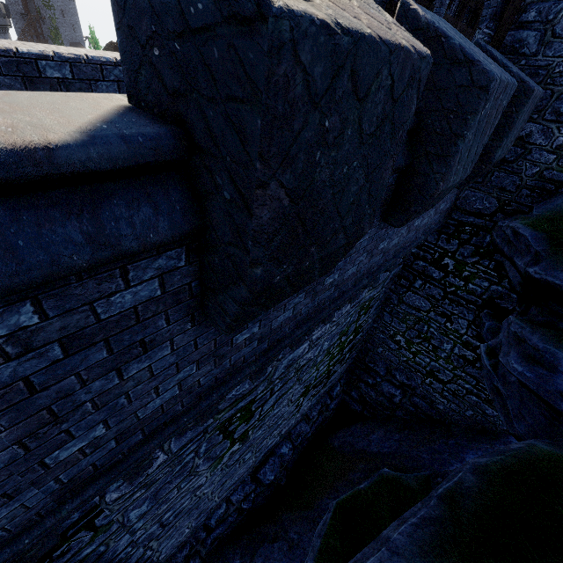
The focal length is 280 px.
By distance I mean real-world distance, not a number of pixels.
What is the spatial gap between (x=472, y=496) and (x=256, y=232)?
425cm

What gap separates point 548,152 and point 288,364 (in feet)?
23.7

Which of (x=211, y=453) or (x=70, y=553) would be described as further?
(x=211, y=453)

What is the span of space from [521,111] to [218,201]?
6.04 metres

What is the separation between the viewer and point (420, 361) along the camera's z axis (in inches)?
406

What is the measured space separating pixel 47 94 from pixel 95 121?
0.63 m

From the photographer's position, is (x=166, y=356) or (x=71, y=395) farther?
(x=166, y=356)

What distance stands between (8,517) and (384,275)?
325 inches

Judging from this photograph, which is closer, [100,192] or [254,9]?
[254,9]

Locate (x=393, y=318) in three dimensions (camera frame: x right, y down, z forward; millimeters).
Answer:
(4146, 1350, 10406)

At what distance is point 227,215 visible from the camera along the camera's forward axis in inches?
56.6

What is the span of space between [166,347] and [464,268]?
28.3ft

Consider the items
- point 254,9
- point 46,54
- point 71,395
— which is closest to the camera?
point 254,9

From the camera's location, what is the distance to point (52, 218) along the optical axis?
3.83ft

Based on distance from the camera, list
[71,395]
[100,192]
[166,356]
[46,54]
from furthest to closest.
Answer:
[46,54] → [166,356] → [71,395] → [100,192]

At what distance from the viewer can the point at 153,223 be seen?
143cm

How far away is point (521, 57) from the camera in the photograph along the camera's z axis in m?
5.82

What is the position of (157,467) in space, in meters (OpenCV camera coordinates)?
(-1.82, 2.71, 4.11)

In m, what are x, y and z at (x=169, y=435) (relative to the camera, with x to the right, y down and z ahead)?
(-1.07, 1.48, 2.69)

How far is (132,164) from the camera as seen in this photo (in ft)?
4.18

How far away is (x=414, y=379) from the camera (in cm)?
1082

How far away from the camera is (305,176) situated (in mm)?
1360

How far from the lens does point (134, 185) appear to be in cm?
138
